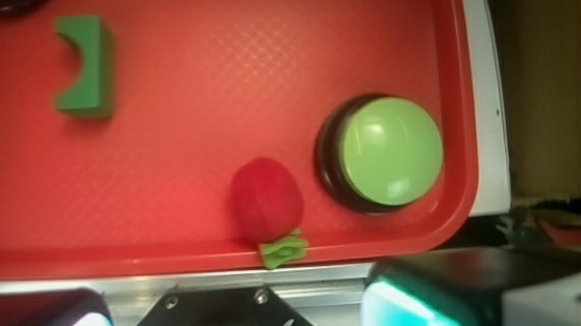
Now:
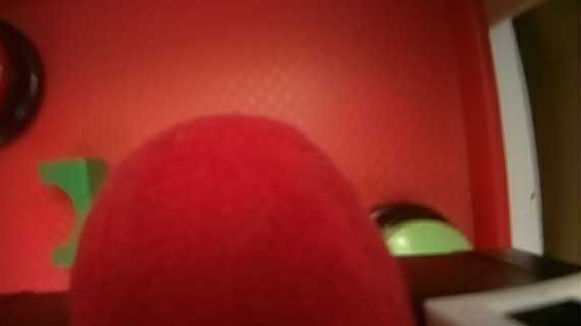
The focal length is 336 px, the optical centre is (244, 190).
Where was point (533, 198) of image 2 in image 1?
[498, 115]
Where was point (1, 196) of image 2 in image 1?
[10, 64]
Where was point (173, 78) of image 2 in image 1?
out of view
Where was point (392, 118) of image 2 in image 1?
[371, 26]
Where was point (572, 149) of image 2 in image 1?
[531, 62]
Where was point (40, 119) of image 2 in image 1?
out of view
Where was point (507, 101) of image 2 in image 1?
[473, 26]
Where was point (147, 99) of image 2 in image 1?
out of view
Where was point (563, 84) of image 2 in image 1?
[521, 7]
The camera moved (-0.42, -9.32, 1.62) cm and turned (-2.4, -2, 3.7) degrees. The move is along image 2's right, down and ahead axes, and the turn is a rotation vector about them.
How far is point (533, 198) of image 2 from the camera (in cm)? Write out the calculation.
Match in image 1: (498, 115)
Lens distortion: too large to triangulate
Estimated depth ≈ 23.4 cm
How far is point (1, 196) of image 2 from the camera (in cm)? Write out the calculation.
Match in image 1: (10, 64)
Lens distortion: too large to triangulate
Estimated depth ≈ 21.3 cm
